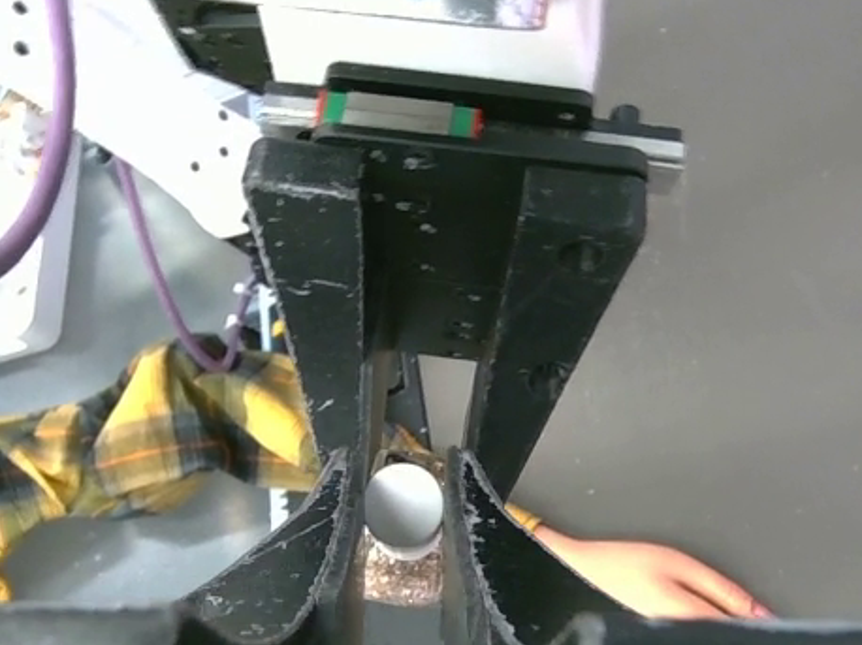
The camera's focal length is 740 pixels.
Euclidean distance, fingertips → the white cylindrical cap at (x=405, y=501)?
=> 1.3 centimeters
